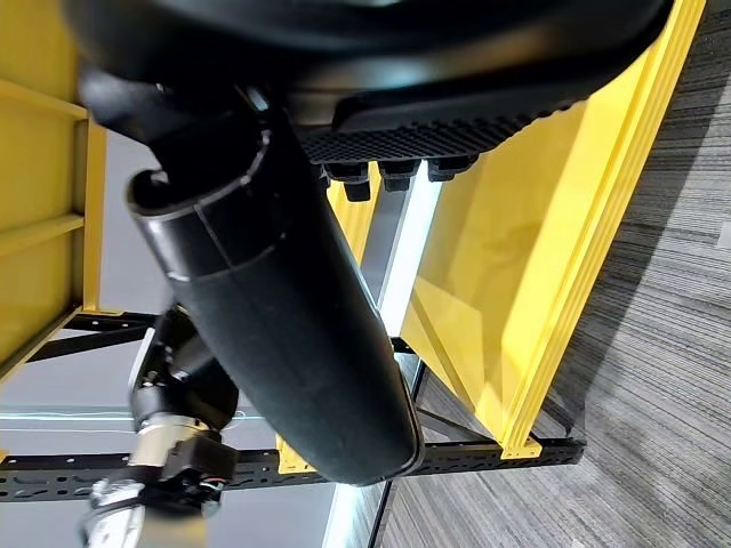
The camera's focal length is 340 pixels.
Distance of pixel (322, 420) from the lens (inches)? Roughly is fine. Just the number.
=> 3
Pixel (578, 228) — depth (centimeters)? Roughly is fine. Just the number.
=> 52
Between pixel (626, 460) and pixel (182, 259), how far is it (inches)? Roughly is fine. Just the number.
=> 31
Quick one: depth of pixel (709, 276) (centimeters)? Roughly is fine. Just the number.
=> 52
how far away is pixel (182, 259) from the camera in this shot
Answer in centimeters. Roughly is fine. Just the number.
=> 6
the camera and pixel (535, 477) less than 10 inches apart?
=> no
